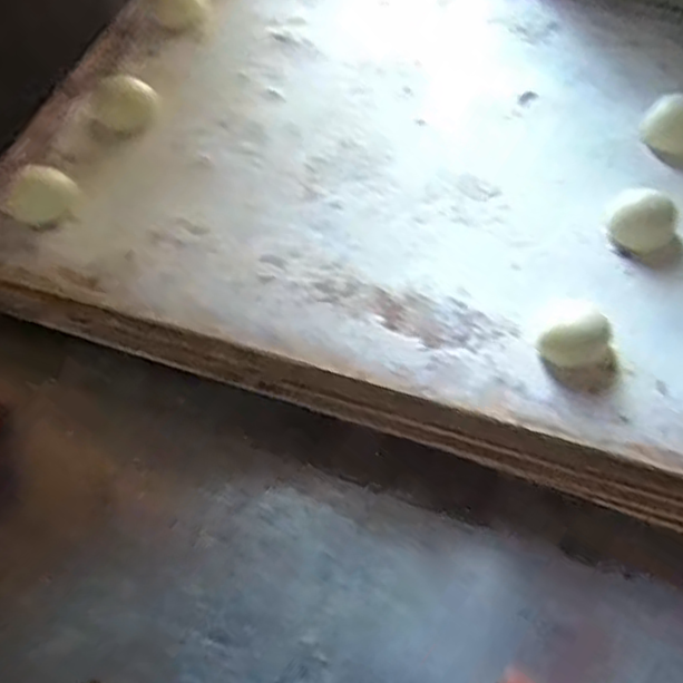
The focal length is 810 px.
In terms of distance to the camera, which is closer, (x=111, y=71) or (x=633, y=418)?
(x=633, y=418)

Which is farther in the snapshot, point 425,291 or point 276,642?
point 425,291

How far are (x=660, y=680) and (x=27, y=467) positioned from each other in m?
0.422

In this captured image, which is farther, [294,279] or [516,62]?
[516,62]

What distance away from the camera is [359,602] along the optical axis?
480 millimetres

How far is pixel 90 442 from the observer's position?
0.562 m

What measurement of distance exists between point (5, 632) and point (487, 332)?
0.347 m

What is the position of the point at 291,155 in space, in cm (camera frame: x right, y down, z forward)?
(-3.7, -14.0, 62.6)

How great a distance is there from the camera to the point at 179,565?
0.506 meters

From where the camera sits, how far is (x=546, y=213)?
1.848 ft

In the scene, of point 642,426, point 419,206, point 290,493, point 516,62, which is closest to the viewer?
point 642,426

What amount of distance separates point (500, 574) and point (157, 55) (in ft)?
1.630

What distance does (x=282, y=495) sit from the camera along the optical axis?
0.520 m

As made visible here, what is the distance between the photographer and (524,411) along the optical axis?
0.478m

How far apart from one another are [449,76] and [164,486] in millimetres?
385

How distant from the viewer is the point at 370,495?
0.515 metres

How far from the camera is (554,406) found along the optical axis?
0.479 m

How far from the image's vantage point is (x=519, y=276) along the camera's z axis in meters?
0.538

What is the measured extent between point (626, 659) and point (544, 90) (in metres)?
0.425

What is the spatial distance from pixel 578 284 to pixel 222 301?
0.236m

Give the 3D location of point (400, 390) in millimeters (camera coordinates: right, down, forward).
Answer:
(37, 31, 498)

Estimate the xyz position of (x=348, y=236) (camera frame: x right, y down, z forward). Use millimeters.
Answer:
(5, -73, 573)

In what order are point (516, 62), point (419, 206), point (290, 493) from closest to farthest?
1. point (290, 493)
2. point (419, 206)
3. point (516, 62)
